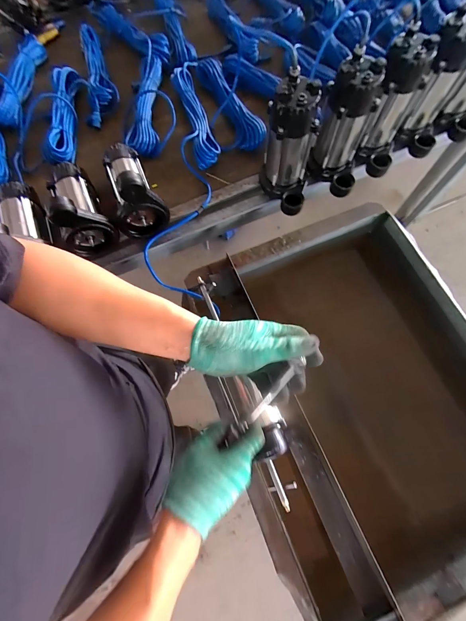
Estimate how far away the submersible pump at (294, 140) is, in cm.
59.9
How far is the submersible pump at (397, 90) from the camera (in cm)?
62.4
